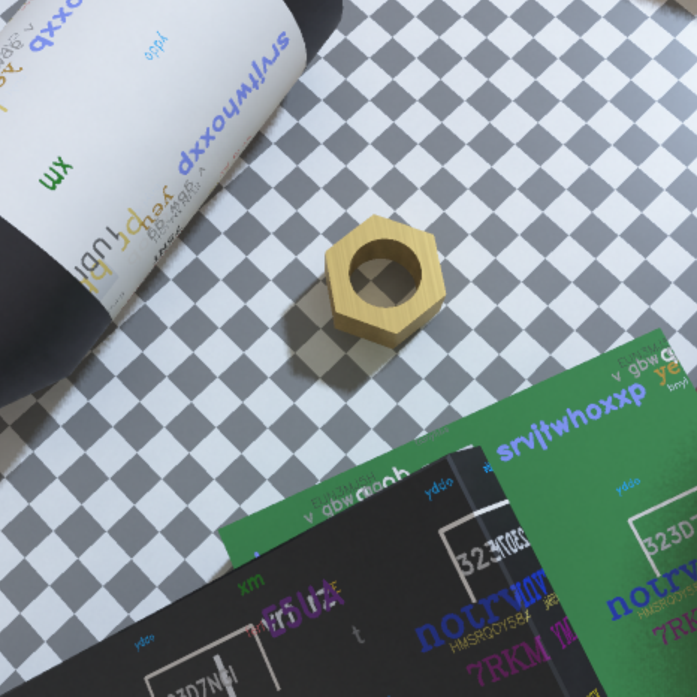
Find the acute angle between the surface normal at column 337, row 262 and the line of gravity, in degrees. 0 degrees.
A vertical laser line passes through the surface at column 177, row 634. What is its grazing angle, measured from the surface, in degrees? 55 degrees.
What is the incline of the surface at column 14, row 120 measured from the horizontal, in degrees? 3 degrees.
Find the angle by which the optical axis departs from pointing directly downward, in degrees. 15 degrees.
